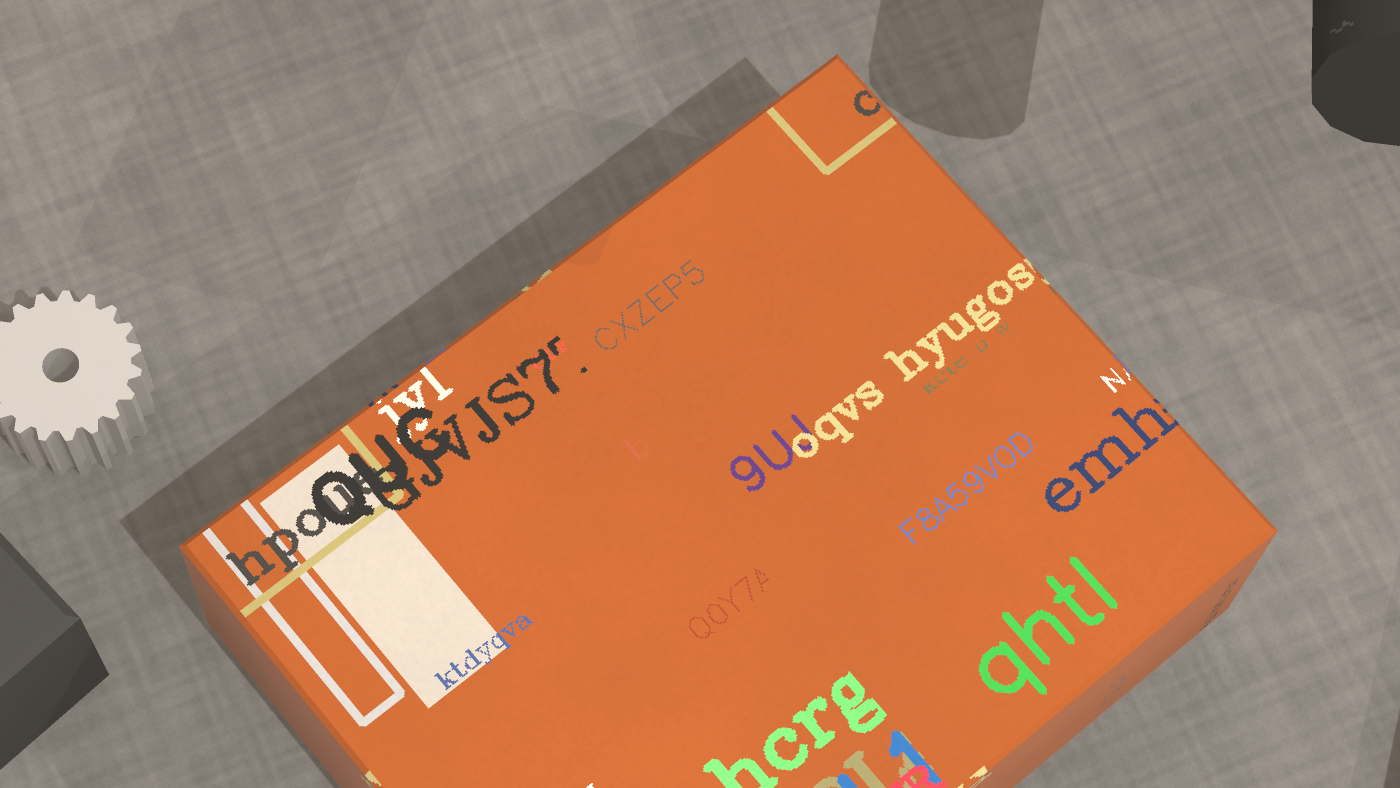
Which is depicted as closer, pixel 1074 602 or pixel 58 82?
pixel 1074 602

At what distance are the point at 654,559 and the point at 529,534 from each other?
1.8cm

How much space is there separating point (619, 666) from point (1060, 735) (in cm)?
6.8

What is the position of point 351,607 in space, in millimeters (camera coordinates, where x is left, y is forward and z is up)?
(47, 449, -29)

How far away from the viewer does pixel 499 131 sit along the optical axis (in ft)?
1.699

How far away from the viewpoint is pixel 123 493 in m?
0.495

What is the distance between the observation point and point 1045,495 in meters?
0.458

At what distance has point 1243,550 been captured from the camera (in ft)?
1.497

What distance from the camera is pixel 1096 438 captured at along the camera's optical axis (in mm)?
461

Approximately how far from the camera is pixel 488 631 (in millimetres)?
449

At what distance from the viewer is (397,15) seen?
52.4cm

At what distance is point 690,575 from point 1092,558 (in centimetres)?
5.6

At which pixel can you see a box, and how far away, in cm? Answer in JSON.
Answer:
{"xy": [739, 504], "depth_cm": 45.6}

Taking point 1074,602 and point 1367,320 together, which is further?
point 1367,320

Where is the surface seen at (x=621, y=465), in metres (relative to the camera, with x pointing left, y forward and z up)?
(0.011, 0.457, -0.010)

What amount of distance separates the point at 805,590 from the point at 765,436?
2.3 centimetres

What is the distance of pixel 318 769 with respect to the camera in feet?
1.580
